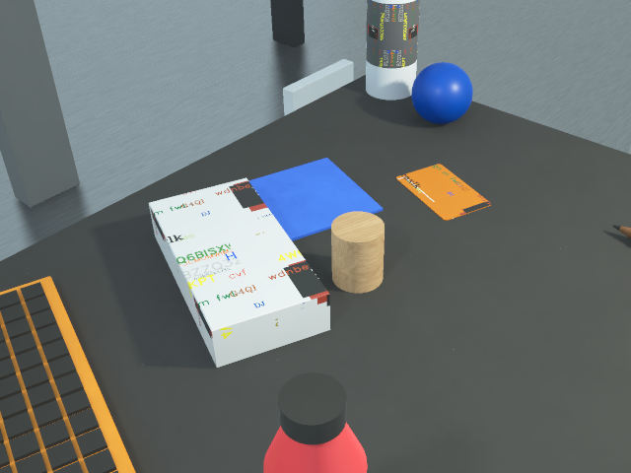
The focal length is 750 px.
how much farther the card located at (443, 191) is than the cylinder located at (357, 251): 14 cm.
distance between the surface at (417, 338) and the tile located at (312, 197): 21 cm.
estimated depth of the tile located at (312, 197): 72 cm.
depth to the ball located at (442, 93): 79 cm.
